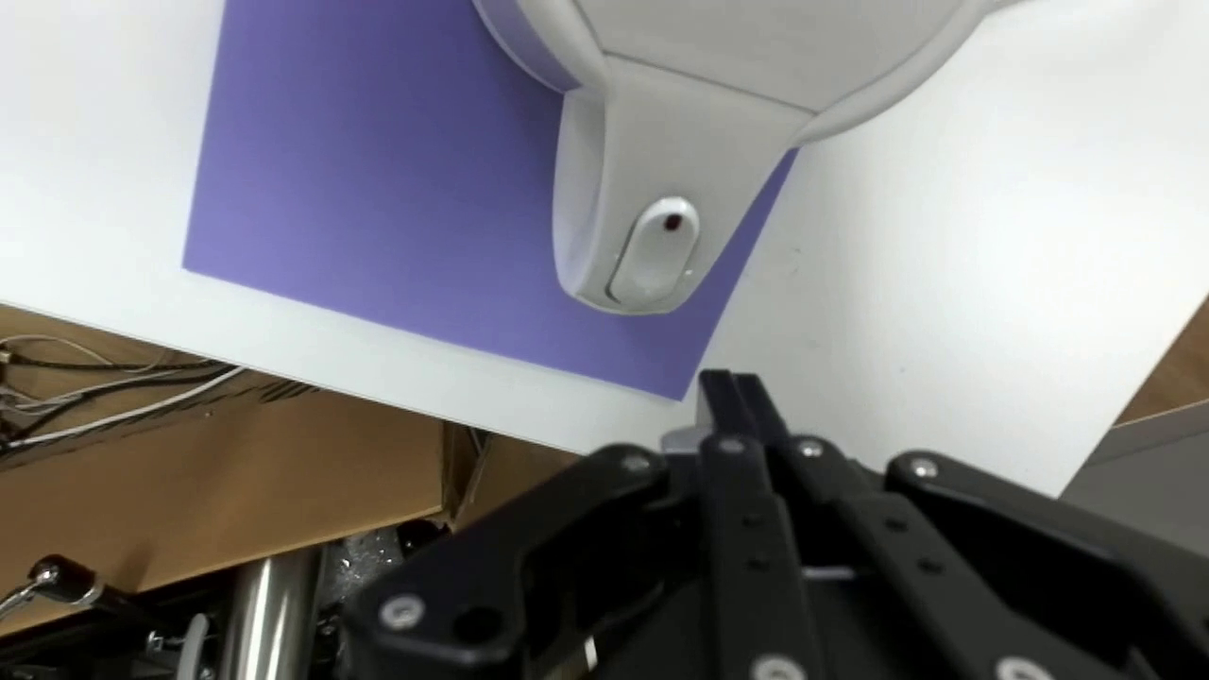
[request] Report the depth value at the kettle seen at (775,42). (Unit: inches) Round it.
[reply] 6
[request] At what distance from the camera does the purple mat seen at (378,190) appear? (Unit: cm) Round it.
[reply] 32
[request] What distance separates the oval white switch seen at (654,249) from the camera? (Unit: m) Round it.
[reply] 0.17
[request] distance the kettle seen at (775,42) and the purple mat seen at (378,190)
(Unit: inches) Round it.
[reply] 9
